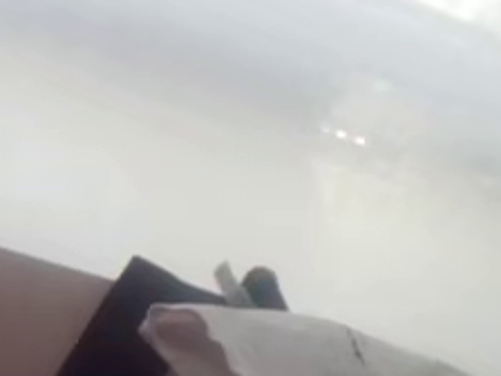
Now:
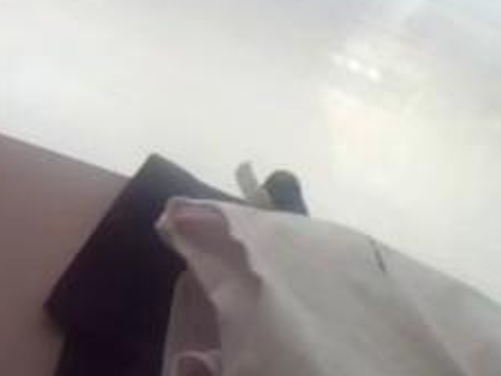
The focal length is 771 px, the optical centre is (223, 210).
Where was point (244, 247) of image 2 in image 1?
[223, 347]
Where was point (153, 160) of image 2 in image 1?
[135, 262]
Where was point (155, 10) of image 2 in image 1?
[130, 115]
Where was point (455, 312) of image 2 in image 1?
out of view
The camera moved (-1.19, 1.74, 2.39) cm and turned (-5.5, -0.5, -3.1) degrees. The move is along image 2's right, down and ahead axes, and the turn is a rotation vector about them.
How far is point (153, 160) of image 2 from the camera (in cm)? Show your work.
Match in image 1: (135, 262)
Lens distortion: small
With the camera's turn undone = (135, 262) rotated by (5.5, 0.5, 3.1) degrees = (141, 183)
Disparity in y = 183 - 160 = 23 px
Pixels from centre = 183 - 210 = -27 px
Depth = (focal length * move down - pixels from centre * move ahead) / disparity = (771 * 1.74 - (-27) * 2.39) / 23 = (1341.54 - (-64.53)) / 23 = 1406.07 / 23 = 61.1 cm
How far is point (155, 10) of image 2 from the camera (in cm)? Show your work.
Match in image 1: (130, 115)
Lens distortion: too large to triangulate
Depth ~ 62.4 cm
